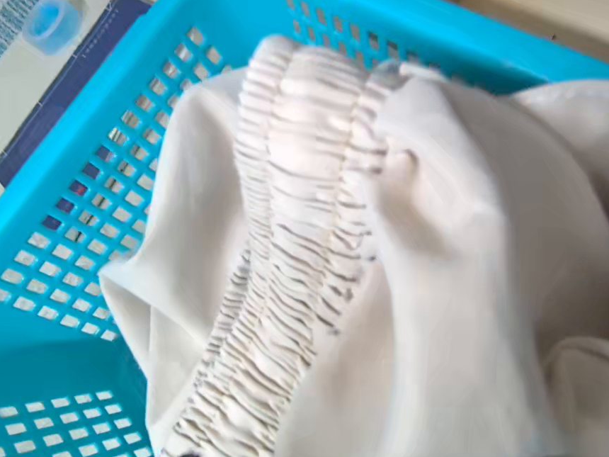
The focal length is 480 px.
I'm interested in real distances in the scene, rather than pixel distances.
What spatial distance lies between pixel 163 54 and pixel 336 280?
6.81 inches

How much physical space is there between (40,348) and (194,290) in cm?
12.6

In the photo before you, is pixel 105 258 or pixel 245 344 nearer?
pixel 245 344

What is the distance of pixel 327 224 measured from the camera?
124 millimetres

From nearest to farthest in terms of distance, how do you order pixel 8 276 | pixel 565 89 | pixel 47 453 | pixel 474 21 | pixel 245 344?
pixel 565 89 → pixel 245 344 → pixel 474 21 → pixel 47 453 → pixel 8 276

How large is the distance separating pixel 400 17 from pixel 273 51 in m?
0.07

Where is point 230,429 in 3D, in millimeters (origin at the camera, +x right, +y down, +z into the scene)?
(-22, 55, 142)

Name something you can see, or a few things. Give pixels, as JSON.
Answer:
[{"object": "beige shorts", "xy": [444, 272]}]

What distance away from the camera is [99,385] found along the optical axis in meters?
0.28

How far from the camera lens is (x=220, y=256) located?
0.20m

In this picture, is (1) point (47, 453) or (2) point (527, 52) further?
(1) point (47, 453)

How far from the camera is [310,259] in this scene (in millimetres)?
130

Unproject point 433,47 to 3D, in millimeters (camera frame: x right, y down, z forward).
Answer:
(49, -64, 180)

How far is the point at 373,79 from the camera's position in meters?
0.12

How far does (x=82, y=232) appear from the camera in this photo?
25.9 cm

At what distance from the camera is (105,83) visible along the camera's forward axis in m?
0.24

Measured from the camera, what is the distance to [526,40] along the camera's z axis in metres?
0.16

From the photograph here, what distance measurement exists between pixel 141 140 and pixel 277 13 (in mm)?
95
